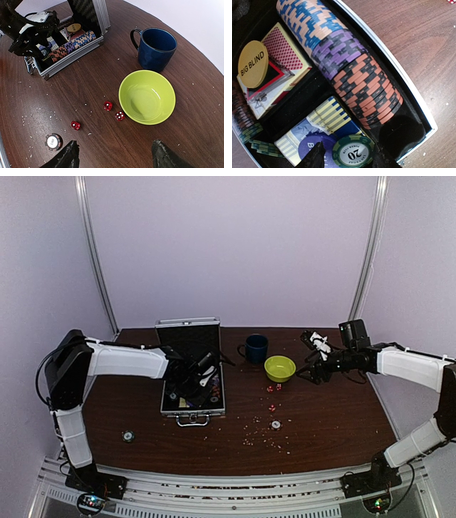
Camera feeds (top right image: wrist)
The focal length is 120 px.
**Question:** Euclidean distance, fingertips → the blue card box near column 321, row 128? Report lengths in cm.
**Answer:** Around 3.0 cm

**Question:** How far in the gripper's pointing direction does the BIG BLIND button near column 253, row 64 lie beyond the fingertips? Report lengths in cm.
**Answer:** Around 2.4 cm

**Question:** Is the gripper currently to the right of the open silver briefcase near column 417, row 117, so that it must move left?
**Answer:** No

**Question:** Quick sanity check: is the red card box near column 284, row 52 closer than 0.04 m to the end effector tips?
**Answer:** No

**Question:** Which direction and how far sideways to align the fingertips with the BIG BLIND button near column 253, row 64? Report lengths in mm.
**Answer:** Left 91 mm

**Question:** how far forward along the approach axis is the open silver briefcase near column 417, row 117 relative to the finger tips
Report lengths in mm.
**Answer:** Around 10 mm

